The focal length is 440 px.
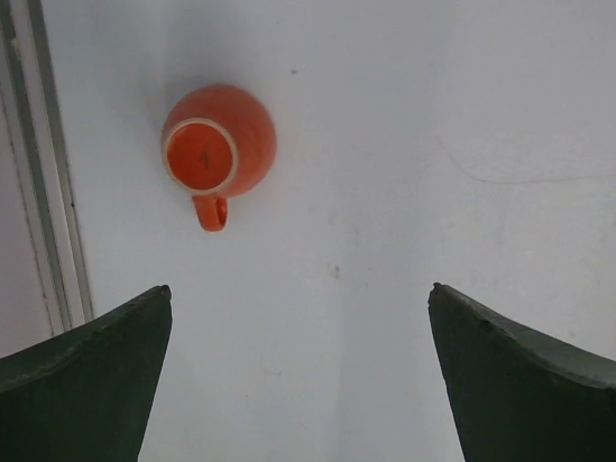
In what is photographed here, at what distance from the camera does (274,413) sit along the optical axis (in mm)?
335

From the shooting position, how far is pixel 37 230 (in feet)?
1.00

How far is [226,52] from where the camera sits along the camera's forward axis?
24.9cm

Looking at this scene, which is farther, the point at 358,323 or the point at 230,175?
the point at 358,323

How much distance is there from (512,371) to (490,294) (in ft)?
0.72

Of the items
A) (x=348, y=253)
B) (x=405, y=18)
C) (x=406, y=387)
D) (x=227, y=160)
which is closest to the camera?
(x=227, y=160)

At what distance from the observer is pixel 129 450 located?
111 millimetres

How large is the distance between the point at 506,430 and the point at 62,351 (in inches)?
3.73

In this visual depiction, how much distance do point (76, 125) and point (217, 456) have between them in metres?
0.28

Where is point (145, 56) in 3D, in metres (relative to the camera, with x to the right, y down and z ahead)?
(-0.095, -0.102, 0.252)

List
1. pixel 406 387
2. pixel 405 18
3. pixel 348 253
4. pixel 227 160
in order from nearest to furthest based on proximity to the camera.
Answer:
pixel 227 160 < pixel 405 18 < pixel 348 253 < pixel 406 387

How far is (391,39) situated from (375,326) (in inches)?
7.24

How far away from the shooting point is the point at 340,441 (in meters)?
0.34

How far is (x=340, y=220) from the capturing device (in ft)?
0.92

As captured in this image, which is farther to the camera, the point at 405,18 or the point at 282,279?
the point at 282,279

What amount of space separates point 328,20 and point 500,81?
4.08 inches

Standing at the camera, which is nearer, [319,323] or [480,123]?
[480,123]

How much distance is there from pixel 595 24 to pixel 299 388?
296 millimetres

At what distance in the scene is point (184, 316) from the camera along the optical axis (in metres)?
0.31

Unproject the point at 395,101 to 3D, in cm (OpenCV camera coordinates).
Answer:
(5.1, -7.6, 25.4)

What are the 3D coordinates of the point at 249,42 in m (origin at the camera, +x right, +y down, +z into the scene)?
(-0.033, -0.107, 0.247)

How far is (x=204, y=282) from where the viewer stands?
11.77 inches

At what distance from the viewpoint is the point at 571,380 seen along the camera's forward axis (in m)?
0.07
